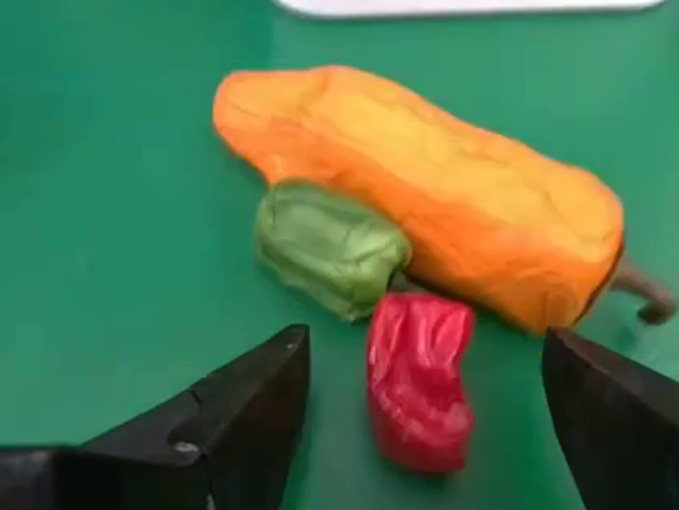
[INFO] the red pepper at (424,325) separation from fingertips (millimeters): 11
